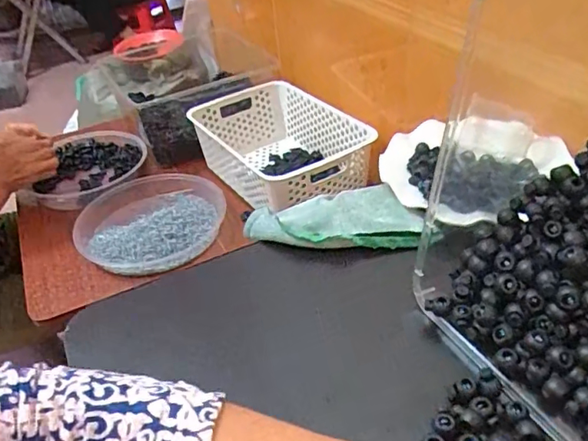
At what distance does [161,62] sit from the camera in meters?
1.647

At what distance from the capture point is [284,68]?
1097 millimetres

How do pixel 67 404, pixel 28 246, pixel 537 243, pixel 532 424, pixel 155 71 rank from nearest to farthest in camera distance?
pixel 67 404 < pixel 532 424 < pixel 537 243 < pixel 28 246 < pixel 155 71

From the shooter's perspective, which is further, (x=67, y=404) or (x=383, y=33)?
(x=383, y=33)

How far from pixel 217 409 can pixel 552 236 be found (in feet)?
0.830

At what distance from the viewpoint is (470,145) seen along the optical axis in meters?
0.572

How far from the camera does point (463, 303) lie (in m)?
0.393

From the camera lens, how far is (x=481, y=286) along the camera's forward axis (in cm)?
38.8

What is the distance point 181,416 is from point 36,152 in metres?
0.875

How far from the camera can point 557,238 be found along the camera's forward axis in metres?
0.371

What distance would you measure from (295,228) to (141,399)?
0.248 metres

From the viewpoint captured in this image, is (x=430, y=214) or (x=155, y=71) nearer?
(x=430, y=214)

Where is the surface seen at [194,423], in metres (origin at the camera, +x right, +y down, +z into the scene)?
(-0.050, 0.103, 0.274)

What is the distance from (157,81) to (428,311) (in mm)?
1469

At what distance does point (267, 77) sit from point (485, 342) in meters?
0.838

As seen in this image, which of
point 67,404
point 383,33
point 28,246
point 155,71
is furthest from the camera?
point 155,71

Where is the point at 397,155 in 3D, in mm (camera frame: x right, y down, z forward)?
(107, -67, 556)

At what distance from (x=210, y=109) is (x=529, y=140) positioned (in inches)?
25.31

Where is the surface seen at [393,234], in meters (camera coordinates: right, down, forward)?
(0.088, 0.013, 0.482)

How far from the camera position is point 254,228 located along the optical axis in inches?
20.40

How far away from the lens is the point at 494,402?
0.343 meters

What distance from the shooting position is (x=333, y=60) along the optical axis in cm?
110.2

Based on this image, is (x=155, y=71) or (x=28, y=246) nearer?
(x=28, y=246)
